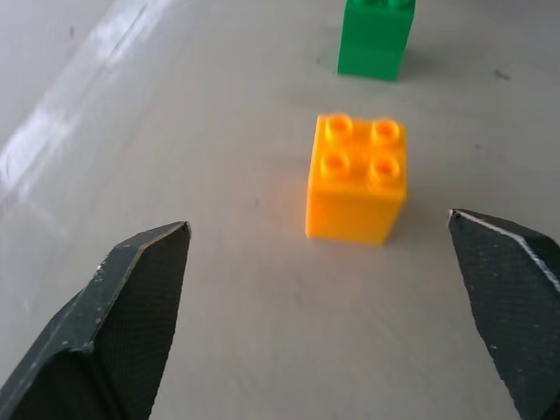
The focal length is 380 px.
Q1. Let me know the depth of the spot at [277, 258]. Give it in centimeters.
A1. 14.3 cm

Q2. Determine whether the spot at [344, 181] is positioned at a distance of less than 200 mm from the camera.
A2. Yes

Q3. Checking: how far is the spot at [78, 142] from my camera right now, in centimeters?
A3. 17.7 cm

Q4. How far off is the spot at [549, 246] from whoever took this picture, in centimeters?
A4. 7.0 cm

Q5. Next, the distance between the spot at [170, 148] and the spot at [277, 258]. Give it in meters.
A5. 0.074 m

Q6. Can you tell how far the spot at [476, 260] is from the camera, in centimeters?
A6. 8.6 cm

